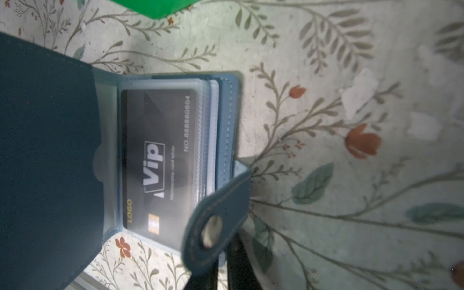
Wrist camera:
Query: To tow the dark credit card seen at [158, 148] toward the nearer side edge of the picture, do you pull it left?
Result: yes
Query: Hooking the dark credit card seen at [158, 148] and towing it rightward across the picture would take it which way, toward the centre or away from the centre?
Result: toward the centre
